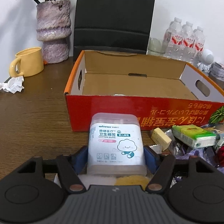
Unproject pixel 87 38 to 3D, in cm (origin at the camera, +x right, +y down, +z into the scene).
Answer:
(-8.4, -24.7, 39.6)

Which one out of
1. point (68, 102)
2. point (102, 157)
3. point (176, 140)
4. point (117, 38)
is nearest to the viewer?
point (102, 157)

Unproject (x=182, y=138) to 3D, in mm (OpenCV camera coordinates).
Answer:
(108, 40, 183)

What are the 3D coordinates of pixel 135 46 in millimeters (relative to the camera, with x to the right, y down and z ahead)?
(80, -228, 421)

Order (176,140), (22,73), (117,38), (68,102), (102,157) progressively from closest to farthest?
1. (102,157)
2. (68,102)
3. (176,140)
4. (22,73)
5. (117,38)

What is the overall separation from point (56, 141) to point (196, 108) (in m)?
0.23

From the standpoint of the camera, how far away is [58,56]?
439mm

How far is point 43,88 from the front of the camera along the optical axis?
12.11 inches

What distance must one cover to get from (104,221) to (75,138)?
0.17 meters

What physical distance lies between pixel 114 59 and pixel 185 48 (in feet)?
1.17

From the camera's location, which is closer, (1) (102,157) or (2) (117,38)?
(1) (102,157)

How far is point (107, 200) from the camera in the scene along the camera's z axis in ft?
0.16

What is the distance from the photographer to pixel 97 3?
0.32 meters

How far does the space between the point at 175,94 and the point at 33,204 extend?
36.9 cm

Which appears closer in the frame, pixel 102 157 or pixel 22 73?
pixel 102 157

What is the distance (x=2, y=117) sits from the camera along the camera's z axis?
0.22 meters

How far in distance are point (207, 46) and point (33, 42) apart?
0.84 m

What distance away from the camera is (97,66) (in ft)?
1.20

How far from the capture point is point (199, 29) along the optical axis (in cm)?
42.5

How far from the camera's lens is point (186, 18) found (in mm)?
427

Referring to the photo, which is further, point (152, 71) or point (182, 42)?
point (182, 42)

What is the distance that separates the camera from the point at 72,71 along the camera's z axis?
0.710 ft

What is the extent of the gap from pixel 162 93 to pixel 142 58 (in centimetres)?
11.9
